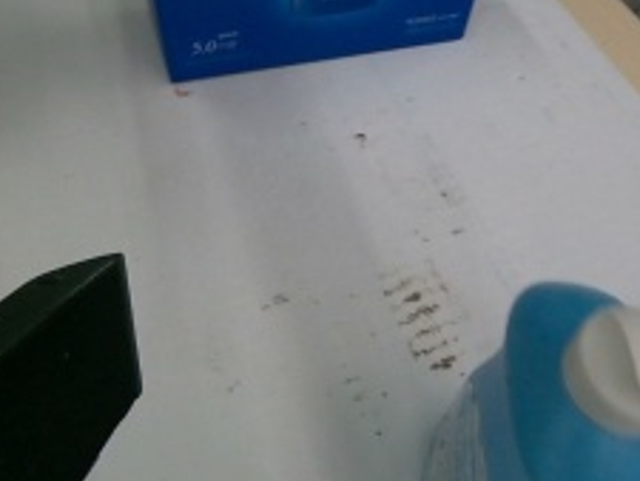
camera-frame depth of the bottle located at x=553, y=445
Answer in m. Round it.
~0.17 metres
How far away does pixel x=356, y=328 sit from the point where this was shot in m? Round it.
~0.37 metres
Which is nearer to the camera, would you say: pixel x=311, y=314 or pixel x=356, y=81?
pixel x=311, y=314
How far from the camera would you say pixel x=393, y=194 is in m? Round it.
~0.42 metres
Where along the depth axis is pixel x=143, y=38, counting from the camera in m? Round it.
~0.50 metres
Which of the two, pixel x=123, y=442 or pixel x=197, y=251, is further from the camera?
pixel x=197, y=251
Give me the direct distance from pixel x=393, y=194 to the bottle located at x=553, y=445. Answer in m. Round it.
~0.27 metres
